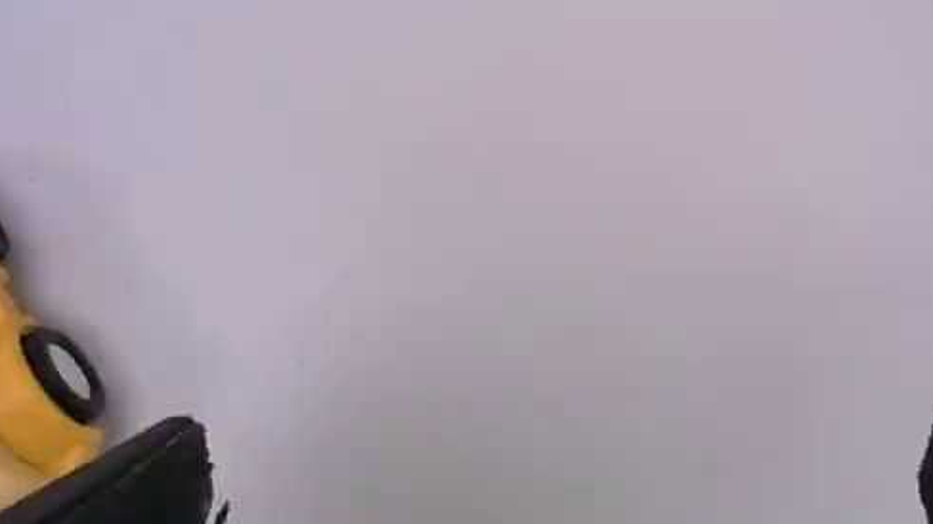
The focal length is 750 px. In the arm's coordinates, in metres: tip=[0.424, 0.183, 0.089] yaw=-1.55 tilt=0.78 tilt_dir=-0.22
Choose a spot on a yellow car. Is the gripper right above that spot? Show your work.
Yellow car: at (20, 385)
Where the gripper would land: (474, 431)
Error right in the image ≈ -0.105 m
Error up in the image ≈ 0.012 m
Image right, in the arm's axes = (cos(yaw), sin(yaw)) = (cos(-1.55), sin(-1.55)) = (0.021, -1.000)
Image up, in the arm's axes = (-sin(yaw), cos(yaw)) = (1.000, 0.021)
Move = error right × image right + error up × image up = -0.105 × (0.021, -1.000) + 0.012 × (1.000, 0.021) = (0.010, 0.105) m
New position = tip + move = (0.424, 0.183) + (0.010, 0.105) = (0.434, 0.288) m
Distance to move = √(0.010² + 0.105²) = 0.105 m
Lined up (within 0.02 m)? 0.105 ≥ 0.02, so no
